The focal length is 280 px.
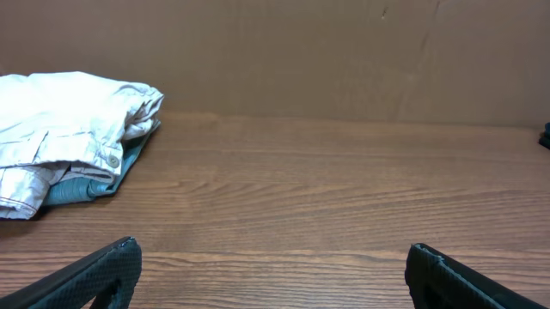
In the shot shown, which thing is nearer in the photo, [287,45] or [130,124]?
[130,124]

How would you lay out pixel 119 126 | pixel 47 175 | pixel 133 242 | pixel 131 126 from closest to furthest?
pixel 133 242
pixel 47 175
pixel 119 126
pixel 131 126

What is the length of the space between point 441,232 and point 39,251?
454 mm

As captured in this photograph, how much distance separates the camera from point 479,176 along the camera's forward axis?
47.5cm

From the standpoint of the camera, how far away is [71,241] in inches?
11.45

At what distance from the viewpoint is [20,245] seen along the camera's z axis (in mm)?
282

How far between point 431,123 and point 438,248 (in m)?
0.427

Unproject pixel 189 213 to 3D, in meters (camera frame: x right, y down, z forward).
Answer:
(-0.106, 0.071, 0.342)

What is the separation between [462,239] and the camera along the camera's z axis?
13.50 inches

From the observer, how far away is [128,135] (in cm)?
38.8

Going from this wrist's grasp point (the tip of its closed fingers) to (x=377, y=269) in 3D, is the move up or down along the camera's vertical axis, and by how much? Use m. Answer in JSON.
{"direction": "down", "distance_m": 0.088}

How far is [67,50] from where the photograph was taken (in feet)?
1.673

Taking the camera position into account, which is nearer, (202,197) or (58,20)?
(202,197)

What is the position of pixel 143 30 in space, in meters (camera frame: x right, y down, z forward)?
(-0.238, -0.225, 0.500)

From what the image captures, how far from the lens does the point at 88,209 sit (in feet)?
1.087

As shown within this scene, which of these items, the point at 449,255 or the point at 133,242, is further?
the point at 449,255

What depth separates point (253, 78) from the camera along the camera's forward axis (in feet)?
1.863

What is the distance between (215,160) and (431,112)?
515 mm

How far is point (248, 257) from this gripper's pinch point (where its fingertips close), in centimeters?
21.4

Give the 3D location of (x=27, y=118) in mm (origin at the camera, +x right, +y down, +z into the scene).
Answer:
(-300, -44, 334)

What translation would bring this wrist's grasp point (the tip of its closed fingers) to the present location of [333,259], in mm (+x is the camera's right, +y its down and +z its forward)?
(63, 79, 205)

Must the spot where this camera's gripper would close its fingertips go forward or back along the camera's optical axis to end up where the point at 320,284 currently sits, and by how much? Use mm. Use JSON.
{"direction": "forward", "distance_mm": 178}

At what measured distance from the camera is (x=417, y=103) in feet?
2.070

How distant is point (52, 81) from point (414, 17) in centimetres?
62.8

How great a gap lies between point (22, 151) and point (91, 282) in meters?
0.314

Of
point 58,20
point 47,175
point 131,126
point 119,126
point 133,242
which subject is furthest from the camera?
point 58,20

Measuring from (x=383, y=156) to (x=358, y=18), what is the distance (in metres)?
0.261
